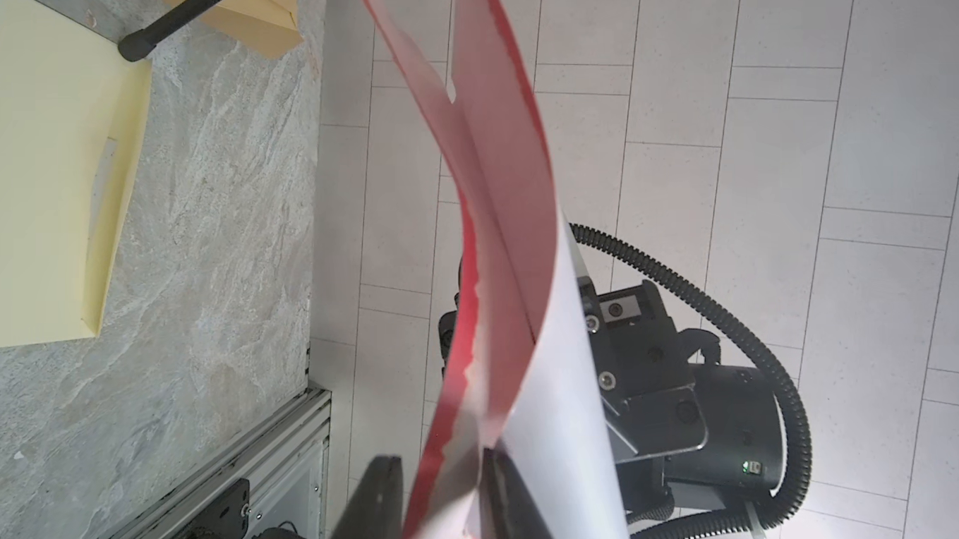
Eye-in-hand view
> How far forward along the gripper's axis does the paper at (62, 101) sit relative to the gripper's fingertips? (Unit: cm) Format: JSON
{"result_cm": 27.4}
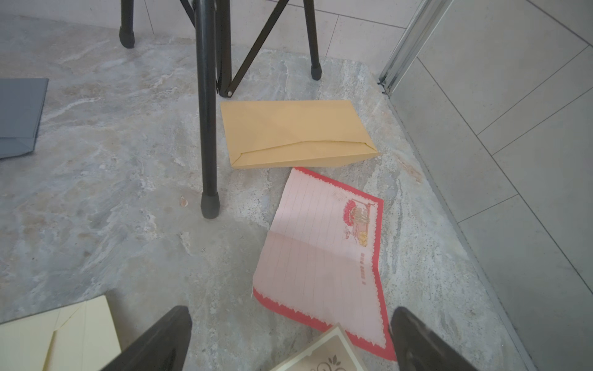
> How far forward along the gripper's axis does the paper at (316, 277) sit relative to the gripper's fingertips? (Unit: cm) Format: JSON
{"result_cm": 9.4}
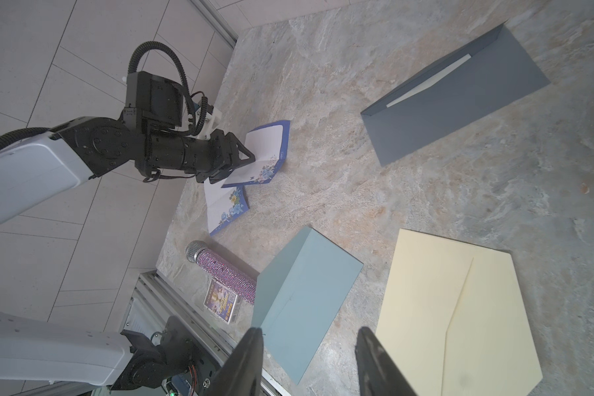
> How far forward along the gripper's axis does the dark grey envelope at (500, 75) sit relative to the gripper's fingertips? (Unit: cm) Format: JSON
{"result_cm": 30.3}
